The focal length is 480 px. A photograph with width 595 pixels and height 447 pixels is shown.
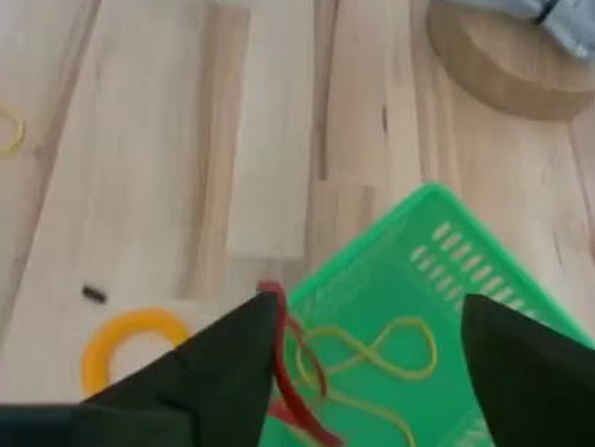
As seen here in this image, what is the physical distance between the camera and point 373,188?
28.1cm

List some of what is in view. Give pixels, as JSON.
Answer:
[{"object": "tan rubber band", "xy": [375, 350]}]

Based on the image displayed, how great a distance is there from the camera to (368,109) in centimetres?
30.4

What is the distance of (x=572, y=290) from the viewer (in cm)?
27.1

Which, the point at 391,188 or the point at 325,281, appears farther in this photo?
the point at 391,188

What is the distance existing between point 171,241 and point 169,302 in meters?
0.032

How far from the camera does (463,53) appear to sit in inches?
12.10

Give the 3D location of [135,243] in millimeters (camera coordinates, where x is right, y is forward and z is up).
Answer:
(-81, 249, -10)

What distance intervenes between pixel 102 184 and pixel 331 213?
123mm

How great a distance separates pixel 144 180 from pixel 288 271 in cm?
9.2

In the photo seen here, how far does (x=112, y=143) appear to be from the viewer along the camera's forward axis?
0.886 feet

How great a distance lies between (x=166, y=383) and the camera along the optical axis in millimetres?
65

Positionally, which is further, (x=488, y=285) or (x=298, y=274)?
(x=298, y=274)

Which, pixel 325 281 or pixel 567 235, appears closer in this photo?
pixel 325 281

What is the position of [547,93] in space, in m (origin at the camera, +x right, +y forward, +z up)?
(0.162, 0.297, 0.084)

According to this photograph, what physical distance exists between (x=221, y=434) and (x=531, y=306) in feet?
0.607

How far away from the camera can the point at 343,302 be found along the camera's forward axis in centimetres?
24.4

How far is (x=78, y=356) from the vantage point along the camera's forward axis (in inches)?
8.83
